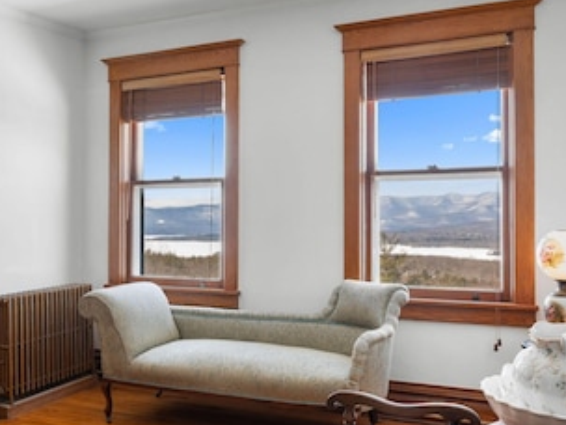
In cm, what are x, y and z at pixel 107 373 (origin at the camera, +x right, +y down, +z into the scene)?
(-115, 105, 380)

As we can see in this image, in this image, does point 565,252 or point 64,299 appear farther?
point 64,299

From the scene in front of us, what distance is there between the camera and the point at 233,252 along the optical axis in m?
4.49

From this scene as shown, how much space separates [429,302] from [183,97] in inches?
94.1

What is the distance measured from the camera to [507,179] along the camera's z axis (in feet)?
12.8

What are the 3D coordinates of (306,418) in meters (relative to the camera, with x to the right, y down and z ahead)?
(0.14, 1.32, 3.87)

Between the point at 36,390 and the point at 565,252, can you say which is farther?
the point at 36,390

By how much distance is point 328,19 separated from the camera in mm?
4287

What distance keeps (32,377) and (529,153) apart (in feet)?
11.8

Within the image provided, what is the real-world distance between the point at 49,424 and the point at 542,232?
3.31m

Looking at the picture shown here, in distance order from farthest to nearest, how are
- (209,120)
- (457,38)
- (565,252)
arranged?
(209,120) > (457,38) > (565,252)

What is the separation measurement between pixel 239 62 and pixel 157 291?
179 centimetres

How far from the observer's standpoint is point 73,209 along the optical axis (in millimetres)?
4916

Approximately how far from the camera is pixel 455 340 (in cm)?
393

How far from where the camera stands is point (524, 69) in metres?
3.84

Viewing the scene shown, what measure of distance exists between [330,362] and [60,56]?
324 centimetres

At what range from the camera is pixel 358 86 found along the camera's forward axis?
4175mm

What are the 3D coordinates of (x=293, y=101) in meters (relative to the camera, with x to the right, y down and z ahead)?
(0.06, -0.79, 4.36)

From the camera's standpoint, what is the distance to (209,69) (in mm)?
4583

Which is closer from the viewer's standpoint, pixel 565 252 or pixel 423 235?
pixel 565 252

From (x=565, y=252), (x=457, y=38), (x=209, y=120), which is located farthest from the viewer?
(x=209, y=120)

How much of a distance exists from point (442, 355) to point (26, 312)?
2826 mm

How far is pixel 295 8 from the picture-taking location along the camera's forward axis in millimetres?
4370
